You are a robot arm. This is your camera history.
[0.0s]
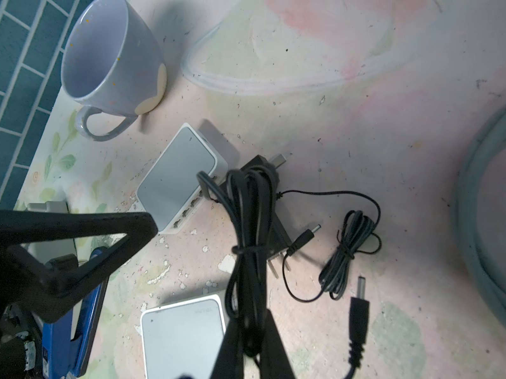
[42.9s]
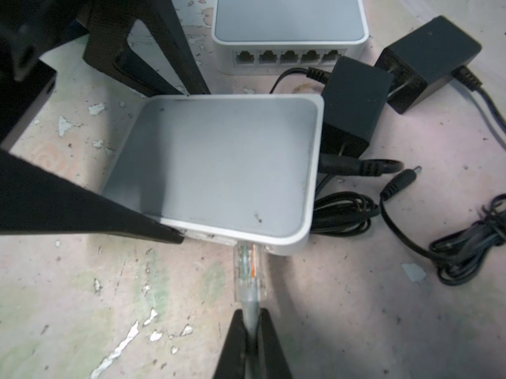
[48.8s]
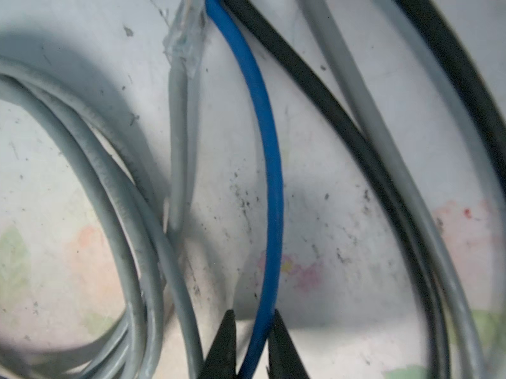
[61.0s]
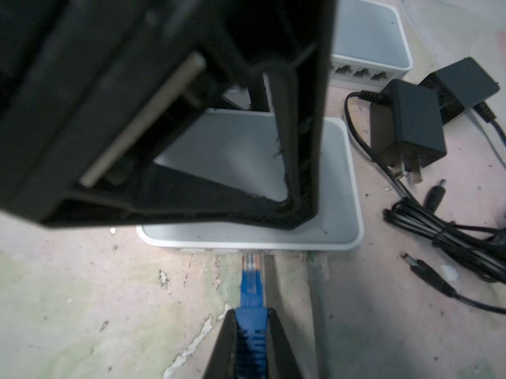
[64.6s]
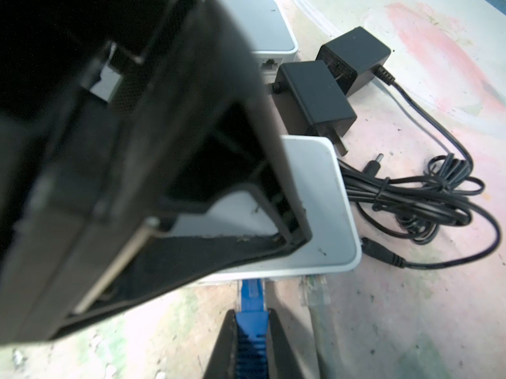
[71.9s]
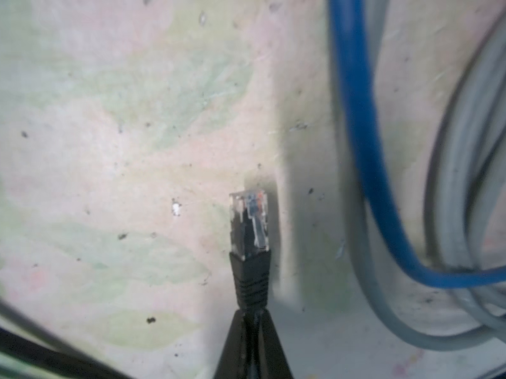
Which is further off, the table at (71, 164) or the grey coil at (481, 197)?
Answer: the grey coil
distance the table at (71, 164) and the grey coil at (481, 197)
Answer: 6.5 inches
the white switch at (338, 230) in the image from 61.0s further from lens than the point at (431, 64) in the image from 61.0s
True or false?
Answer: false
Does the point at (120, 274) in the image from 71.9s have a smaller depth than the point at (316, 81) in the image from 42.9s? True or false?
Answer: true
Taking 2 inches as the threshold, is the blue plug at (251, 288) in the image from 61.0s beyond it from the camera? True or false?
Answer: true
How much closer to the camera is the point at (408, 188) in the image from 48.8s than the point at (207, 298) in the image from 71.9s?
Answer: 0.8 inches
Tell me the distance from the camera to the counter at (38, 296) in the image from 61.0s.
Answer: 3.7 inches
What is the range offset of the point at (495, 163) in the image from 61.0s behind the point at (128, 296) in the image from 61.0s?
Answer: 3.0 inches
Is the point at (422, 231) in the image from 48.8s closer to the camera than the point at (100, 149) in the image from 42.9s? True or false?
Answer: true
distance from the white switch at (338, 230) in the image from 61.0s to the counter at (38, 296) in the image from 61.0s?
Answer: 5.5 inches
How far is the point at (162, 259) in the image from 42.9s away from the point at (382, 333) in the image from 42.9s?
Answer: 4.8 inches
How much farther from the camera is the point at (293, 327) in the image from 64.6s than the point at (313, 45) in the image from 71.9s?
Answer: 0.8 inches
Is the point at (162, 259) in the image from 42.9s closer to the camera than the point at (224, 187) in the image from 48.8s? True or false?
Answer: false
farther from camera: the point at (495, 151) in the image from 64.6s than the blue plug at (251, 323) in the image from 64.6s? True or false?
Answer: true
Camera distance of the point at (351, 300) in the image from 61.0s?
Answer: 4.7 inches
